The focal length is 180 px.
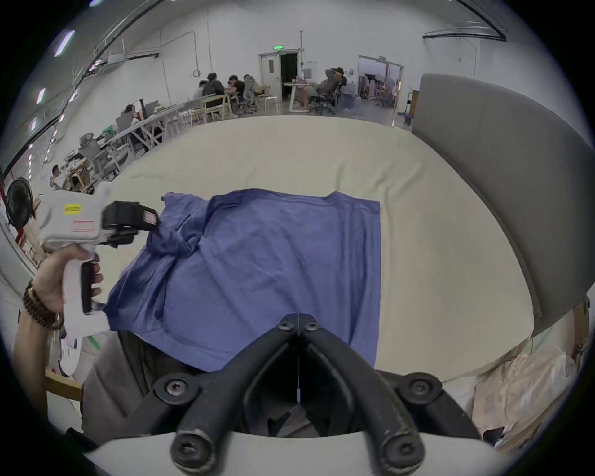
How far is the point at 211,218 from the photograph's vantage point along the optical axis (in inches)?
13.67

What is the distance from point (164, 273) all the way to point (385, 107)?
8.149m

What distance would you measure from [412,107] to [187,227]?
6.003 meters

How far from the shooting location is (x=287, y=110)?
3853 mm

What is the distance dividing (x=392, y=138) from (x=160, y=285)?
1.143 meters

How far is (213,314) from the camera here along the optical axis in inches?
8.90

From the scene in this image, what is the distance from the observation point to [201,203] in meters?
0.354

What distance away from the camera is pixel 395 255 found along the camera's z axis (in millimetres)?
296

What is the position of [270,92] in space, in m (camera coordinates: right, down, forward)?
(-1.009, -5.496, 5.123)

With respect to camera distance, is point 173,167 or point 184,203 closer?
point 184,203

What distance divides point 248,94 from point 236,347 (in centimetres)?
513.0

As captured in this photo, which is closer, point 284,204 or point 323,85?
point 284,204

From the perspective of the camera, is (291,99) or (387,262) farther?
(291,99)

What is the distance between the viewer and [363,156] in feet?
1.911

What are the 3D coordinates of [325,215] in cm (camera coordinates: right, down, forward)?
(5.9, -4.7, 36.0)

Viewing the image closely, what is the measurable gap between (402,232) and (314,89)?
14.000 ft

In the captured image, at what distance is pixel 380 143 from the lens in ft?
2.308

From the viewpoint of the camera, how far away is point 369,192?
424 millimetres

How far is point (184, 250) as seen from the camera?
0.285 m

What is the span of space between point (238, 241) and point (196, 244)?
8.6 centimetres

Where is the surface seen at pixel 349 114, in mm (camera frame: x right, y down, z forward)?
(1392, -3297, 3810)

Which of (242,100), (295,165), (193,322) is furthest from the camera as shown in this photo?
(242,100)

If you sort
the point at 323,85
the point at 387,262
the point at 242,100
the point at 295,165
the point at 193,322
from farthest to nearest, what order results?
the point at 242,100 → the point at 323,85 → the point at 295,165 → the point at 387,262 → the point at 193,322
